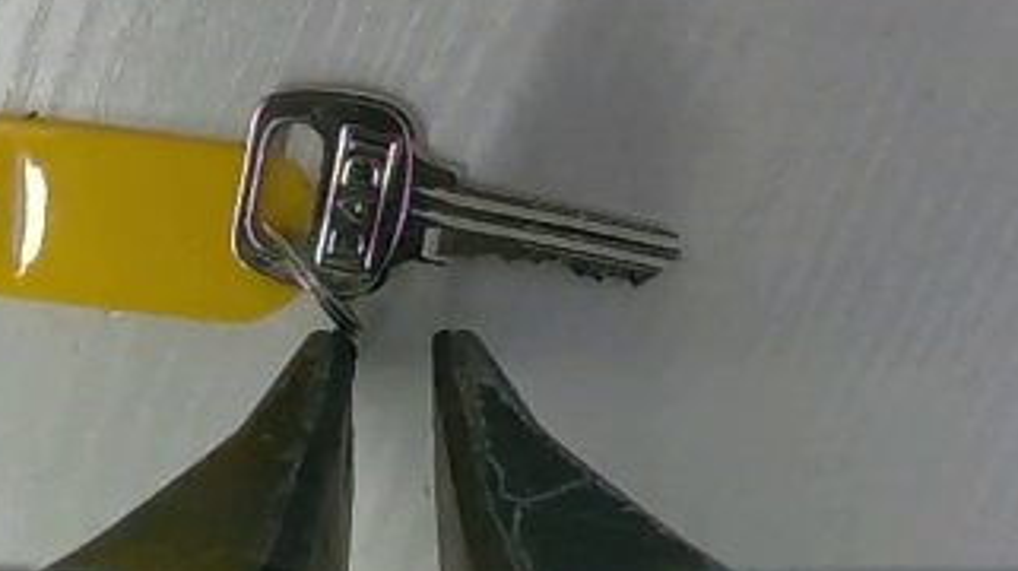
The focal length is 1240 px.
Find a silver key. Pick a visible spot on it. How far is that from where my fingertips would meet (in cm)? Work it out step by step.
Where the fingertips would meet: pixel (394, 354), depth ≈ 14.9 cm
Silver key: pixel (398, 207), depth ≈ 14.7 cm
Forward = object depth - fingertip depth = 14.7 - 14.9 = -0.2 cm
Right of the fingertips ≈ 0.0 cm
Down from the fingertips ≈ -1.8 cm
Total distance = √(forward² + right² + down²) = √((-0.2)² + 0.0² + (-1.8)²) = 1.8 cm
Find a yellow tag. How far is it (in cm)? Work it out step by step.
Location: (68, 210)
Edges: (99, 304), (121, 131)
Size in the image = √((121 - 99)² + (304 - 131)²) = 174 px
True size ≈ 2.2 cm
Distance = focal length · true size / size in the image = 1240 · 2.2 / 174 = 15.7 cm
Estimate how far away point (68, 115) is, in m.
0.148
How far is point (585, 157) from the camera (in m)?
0.146
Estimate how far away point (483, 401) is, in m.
0.116
